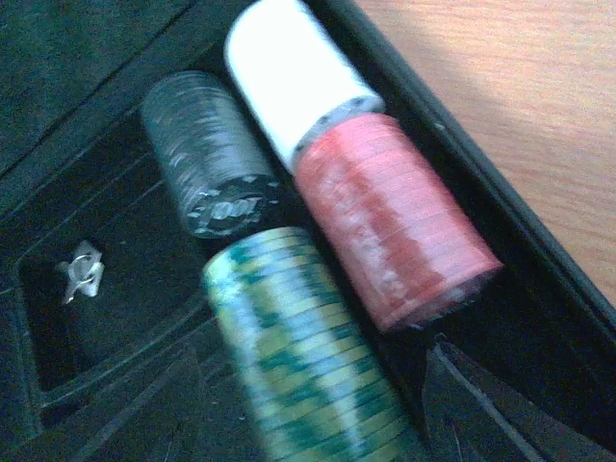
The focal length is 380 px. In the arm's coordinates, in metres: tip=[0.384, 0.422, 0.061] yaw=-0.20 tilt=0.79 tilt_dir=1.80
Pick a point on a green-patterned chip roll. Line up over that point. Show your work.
Green-patterned chip roll: at (323, 403)
Spot straight below the gripper: (312, 364)
Gap right in the picture ~ 0.005 m
Gap up in the picture ~ -0.008 m
Picture right, in the arm's axes = (cos(yaw), sin(yaw)) = (cos(-0.20), sin(-0.20)) = (0.980, -0.199)
Picture up, in the arm's axes = (-sin(yaw), cos(yaw)) = (0.199, 0.980)
Move = gap right * picture right + gap up * picture up = 0.005 * (0.980, -0.199) + (-0.008) * (0.199, 0.980) = (0.003, -0.009) m
New position = tip + move = (0.384, 0.422) + (0.003, -0.009) = (0.387, 0.413) m
Length of the move = sqrt(0.003**2 + (-0.009)**2) = 0.009 m
Lined up already (within 0.02 m)? 0.009 < 0.02, so yes
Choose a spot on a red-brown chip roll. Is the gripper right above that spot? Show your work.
Red-brown chip roll: at (411, 252)
Spot straight below the gripper: (312, 364)
Gap right in the picture ~ 0.026 m
Gap up in the picture ~ 0.027 m
Picture right, in the arm's axes = (cos(yaw), sin(yaw)) = (cos(-0.20), sin(-0.20)) = (0.980, -0.199)
Picture up, in the arm's axes = (-sin(yaw), cos(yaw)) = (0.199, 0.980)
Move = gap right * picture right + gap up * picture up = 0.026 * (0.980, -0.199) + 0.027 * (0.199, 0.980) = (0.031, 0.021) m
New position = tip + move = (0.384, 0.422) + (0.031, 0.021) = (0.415, 0.443) m
Length of the move = sqrt(0.031**2 + 0.021**2) = 0.037 m
Lined up (within 0.02 m)? 0.037 >= 0.02, so no
